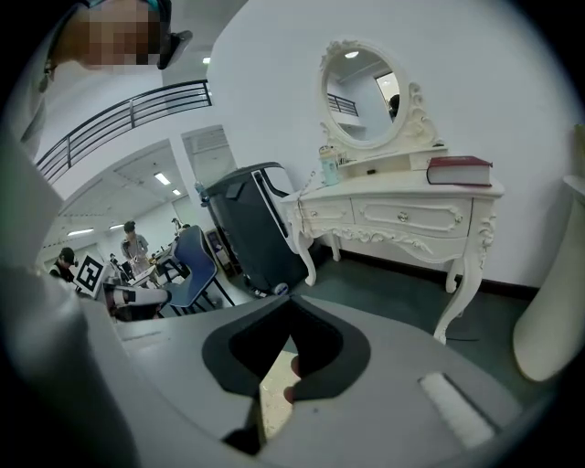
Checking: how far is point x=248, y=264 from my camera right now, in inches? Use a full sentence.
Seen from the camera, point x=248, y=264 lies at a depth of 39.8 inches.
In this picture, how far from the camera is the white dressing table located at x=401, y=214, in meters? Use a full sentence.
In this image, the depth of the white dressing table located at x=401, y=214 is roughly 0.368 meters.
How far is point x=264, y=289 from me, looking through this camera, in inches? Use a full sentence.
Measured from the camera, point x=264, y=289 is 41.8 inches away.
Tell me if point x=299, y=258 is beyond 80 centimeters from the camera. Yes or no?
Yes
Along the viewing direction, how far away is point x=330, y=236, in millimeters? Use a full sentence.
Along the camera's viewing axis, point x=330, y=236 is 1184 millimeters out.
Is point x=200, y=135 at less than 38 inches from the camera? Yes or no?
No
